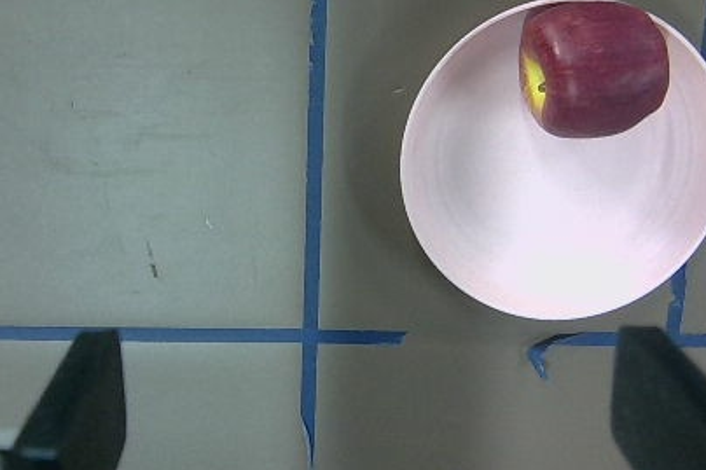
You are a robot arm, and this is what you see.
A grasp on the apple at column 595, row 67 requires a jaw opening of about 78 millimetres.
